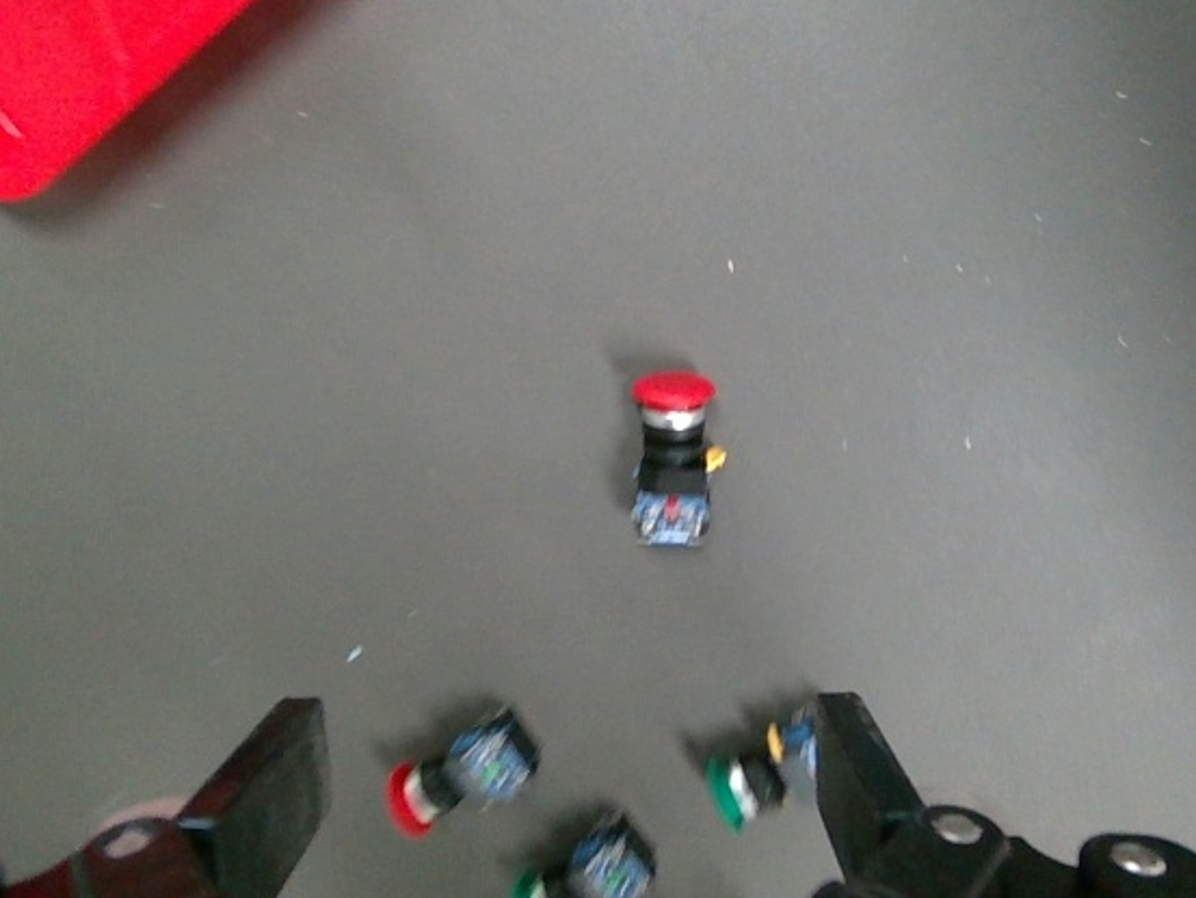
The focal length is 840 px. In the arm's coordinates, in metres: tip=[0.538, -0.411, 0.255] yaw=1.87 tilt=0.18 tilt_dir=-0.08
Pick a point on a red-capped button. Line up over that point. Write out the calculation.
Red-capped button: pixel (671, 392)
Going straight down, the gripper lands at: (639, 436)
Gap right in the image ~ 0.016 m
Gap up in the image ~ 0.023 m
Image right, in the arm's axes = (cos(yaw), sin(yaw)) = (cos(1.87), sin(1.87)) = (-0.295, 0.956)
Image up, in the arm's axes = (-sin(yaw), cos(yaw)) = (-0.956, -0.295)
Move = gap right * image right + gap up * image up = 0.016 * (-0.295, 0.956) + 0.023 * (-0.956, -0.295) = (-0.027, 0.009) m
Target = tip + move = (0.538, -0.411) + (-0.027, 0.009) = (0.511, -0.402) m
Length of the move = sqrt((-0.027)**2 + 0.009**2) = 0.028 m
Already lined up (within 0.02 m)? 0.028 >= 0.02, so no
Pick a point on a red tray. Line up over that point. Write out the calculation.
Red tray: pixel (65, 7)
Going straight down, the gripper lands at: (639, 436)
Gap right in the image ~ -0.259 m
Gap up in the image ~ 0.198 m
Image right, in the arm's axes = (cos(yaw), sin(yaw)) = (cos(1.87), sin(1.87)) = (-0.295, 0.956)
Image up, in the arm's axes = (-sin(yaw), cos(yaw)) = (-0.956, -0.295)
Move = gap right * image right + gap up * image up = -0.259 * (-0.295, 0.956) + 0.198 * (-0.956, -0.295) = (-0.113, -0.306) m
Target = tip + move = (0.538, -0.411) + (-0.113, -0.306) = (0.425, -0.717) m
Length of the move = sqrt((-0.113)**2 + (-0.306)**2) = 0.326 m
Already lined up (within 0.02 m)? 0.326 >= 0.02, so no
